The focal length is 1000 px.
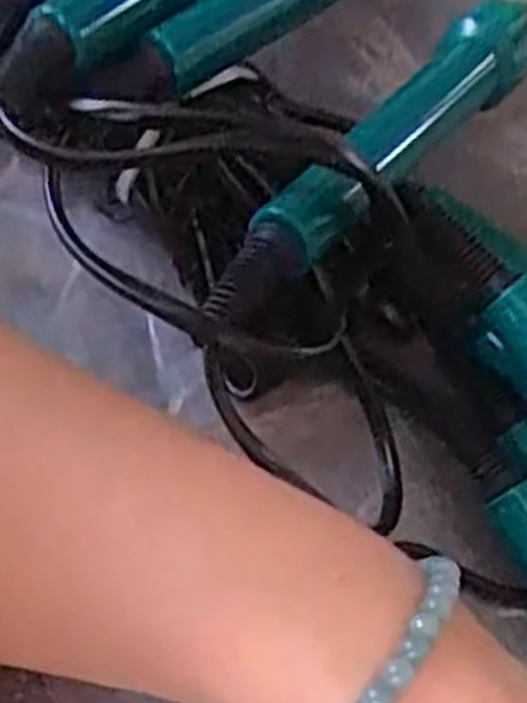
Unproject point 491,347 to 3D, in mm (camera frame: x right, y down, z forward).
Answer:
(58, 0, 263)

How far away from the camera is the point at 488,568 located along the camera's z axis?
25.8 centimetres

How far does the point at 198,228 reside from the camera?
0.268 meters

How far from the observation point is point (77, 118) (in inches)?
9.01

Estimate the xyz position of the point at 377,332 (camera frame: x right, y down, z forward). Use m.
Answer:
(0.030, -0.004, 0.270)

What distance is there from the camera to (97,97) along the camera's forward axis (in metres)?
0.227

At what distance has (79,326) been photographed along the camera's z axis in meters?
0.281

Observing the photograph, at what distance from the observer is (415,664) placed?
174mm

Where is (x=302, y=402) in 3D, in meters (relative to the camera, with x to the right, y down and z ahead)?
(0.010, 0.014, 0.271)

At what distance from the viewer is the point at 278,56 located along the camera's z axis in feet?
0.932

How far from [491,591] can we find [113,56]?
159 mm

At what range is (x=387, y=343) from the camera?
270 mm

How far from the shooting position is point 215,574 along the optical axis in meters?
0.181
